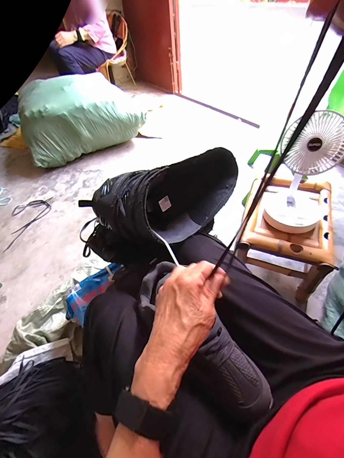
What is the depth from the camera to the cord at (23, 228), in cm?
120.5
